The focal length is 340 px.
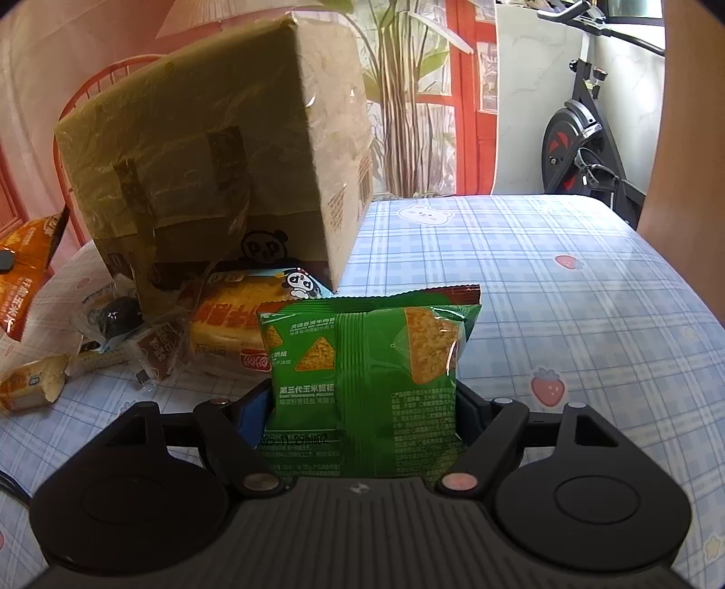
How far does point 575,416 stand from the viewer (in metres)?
0.07

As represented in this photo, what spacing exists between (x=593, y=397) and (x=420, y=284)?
167mm

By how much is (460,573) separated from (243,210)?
24.6 cm

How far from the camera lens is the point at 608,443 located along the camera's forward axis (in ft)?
0.20

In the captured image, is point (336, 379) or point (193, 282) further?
point (193, 282)

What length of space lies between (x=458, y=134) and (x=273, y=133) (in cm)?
49.1

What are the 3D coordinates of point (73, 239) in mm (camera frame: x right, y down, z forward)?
(-628, -137, 535)

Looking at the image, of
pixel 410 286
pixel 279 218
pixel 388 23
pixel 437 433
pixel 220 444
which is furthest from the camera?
pixel 388 23

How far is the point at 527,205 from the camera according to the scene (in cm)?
39.1

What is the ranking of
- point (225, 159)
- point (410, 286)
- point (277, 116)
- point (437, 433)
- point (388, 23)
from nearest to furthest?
point (437, 433) < point (277, 116) < point (225, 159) < point (410, 286) < point (388, 23)

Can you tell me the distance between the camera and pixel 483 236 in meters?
0.34

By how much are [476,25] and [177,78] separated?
1.835 feet

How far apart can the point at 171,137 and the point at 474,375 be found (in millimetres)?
274

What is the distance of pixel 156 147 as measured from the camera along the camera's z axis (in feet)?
0.68

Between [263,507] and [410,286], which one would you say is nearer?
[263,507]

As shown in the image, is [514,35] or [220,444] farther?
[514,35]

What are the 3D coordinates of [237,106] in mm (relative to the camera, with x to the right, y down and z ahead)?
(-80, -128, 184)

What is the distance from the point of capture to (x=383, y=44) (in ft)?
1.47

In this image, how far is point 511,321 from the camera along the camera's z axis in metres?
0.24

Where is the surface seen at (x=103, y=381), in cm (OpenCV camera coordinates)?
(-22.5, 7.0, 22.9)

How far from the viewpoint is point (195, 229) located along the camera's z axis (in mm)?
254

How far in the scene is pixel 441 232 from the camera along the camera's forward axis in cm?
35.0

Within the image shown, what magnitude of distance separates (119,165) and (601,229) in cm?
52.4
